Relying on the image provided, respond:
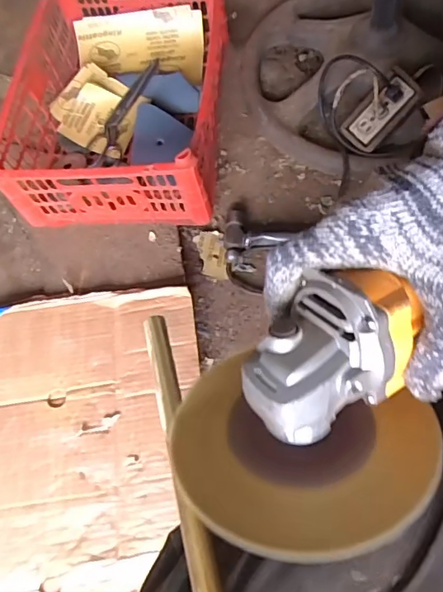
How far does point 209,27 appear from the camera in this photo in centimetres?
86.6

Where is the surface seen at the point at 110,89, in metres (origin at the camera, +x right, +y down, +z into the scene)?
(-0.191, -0.358, 0.845)

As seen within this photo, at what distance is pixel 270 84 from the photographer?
2.939ft

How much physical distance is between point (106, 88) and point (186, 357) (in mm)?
491

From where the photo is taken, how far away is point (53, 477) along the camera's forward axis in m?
0.645

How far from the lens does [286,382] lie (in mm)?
262

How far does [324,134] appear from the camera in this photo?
0.851 m

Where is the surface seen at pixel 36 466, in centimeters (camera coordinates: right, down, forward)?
(-23.4, 21.4, 65.1)

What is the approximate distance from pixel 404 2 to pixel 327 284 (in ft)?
2.803

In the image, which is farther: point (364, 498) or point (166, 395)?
point (166, 395)

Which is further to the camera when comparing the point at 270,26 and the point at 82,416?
the point at 270,26

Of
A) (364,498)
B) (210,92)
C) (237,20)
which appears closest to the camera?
(364,498)

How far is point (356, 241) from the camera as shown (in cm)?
26.5

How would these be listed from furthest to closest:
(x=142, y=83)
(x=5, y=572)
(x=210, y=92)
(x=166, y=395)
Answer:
(x=142, y=83), (x=210, y=92), (x=5, y=572), (x=166, y=395)

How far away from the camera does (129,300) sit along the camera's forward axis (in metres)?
0.729

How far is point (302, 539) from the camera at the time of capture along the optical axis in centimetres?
24.8

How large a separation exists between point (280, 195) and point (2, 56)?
0.628 meters

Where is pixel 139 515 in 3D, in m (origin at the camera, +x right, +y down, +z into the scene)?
(-0.098, 0.262, 0.622)

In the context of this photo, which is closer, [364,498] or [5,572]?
[364,498]

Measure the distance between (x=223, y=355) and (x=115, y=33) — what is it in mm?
621

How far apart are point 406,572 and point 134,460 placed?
1.394 feet

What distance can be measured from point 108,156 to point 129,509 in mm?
542

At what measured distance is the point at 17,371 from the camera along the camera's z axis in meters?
0.707
